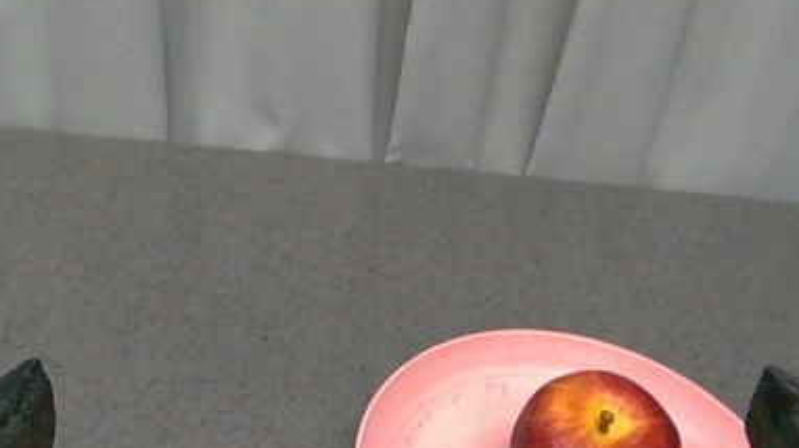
is the apple on the left or right of the robot's hand in this shot?
Answer: Right.
After the gripper moves 11 cm in its pointing direction, are the fingertips beyond the point level with the apple?
Answer: Nope.
